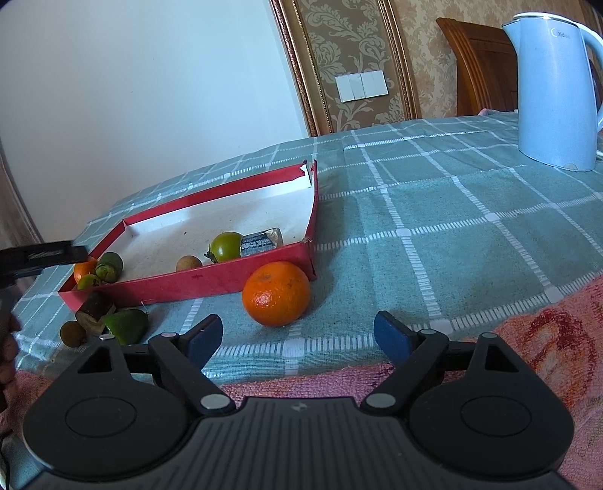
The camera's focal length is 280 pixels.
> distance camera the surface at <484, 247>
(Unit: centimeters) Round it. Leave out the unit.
19
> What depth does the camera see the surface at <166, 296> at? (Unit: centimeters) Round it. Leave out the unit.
23
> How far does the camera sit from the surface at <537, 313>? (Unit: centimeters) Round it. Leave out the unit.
11
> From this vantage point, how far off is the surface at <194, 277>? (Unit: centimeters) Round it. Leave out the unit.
21
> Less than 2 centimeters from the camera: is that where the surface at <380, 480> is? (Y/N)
N
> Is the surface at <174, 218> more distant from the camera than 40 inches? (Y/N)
N
